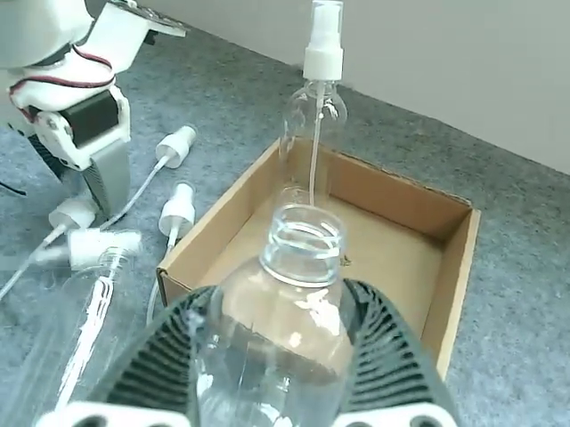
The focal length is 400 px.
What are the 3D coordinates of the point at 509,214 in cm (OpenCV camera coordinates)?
(18.2, 0.1, 34.2)

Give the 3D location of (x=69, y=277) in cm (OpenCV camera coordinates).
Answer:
(-13.9, 3.9, 24.7)

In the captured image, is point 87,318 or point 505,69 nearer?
point 87,318

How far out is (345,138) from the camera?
15.33 inches

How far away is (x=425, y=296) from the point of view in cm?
27.1

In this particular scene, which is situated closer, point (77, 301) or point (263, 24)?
point (77, 301)

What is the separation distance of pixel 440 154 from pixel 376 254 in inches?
6.14

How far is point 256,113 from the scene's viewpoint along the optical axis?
0.40 m

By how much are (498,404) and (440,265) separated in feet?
0.31

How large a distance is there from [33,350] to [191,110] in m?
0.25

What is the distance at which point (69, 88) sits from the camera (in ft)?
0.69

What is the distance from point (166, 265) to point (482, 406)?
190mm

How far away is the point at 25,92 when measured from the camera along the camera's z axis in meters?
0.20

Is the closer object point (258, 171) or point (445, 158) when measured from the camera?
point (258, 171)

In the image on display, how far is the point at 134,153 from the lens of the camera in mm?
334

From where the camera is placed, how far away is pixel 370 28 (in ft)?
1.35

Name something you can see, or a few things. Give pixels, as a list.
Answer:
- upright clear bottle [301, 268]

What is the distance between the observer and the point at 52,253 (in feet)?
0.85
